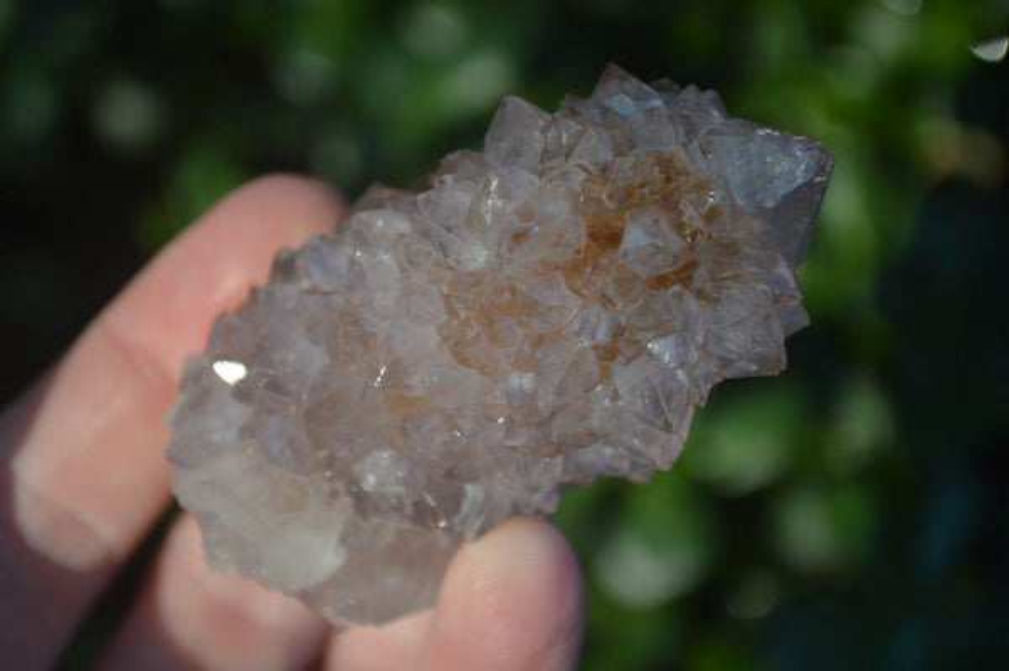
[INFO] the mineral specimen at column 491, row 338 range from camera (m): 0.18
[INFO] sensor-to-spot at pixel column 871, row 95 distance (m): 0.23
[INFO] the spot at pixel column 910, row 17 depth value (m): 0.23
[INFO] the spot at pixel column 350, row 348 camera distance (m): 0.19
[INFO] distance camera to the spot at pixel column 401, row 481 (m): 0.19
